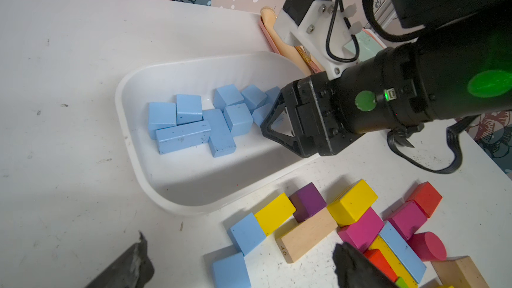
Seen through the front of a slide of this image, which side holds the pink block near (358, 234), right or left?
Right.
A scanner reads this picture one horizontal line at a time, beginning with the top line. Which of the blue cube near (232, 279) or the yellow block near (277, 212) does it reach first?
The yellow block.
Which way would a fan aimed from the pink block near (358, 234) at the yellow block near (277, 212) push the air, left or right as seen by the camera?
Left.
